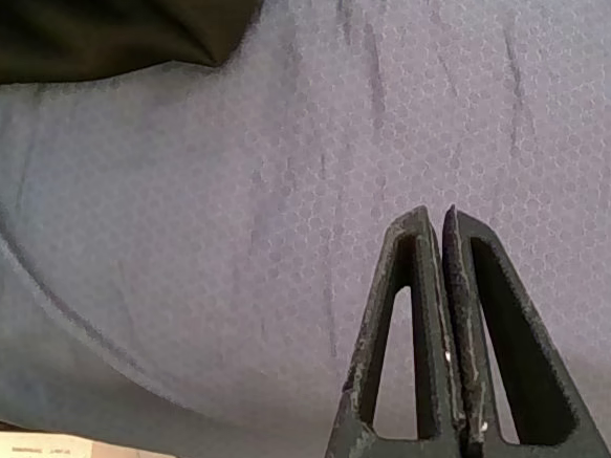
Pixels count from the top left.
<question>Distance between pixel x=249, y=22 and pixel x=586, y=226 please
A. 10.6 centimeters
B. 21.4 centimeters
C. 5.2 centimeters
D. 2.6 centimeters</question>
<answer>B</answer>
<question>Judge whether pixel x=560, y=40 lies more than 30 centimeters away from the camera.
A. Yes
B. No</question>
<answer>A</answer>
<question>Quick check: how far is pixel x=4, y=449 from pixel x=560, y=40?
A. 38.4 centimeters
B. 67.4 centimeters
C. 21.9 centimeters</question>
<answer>B</answer>
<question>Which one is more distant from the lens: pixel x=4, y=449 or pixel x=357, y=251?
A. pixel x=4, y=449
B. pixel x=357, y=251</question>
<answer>A</answer>
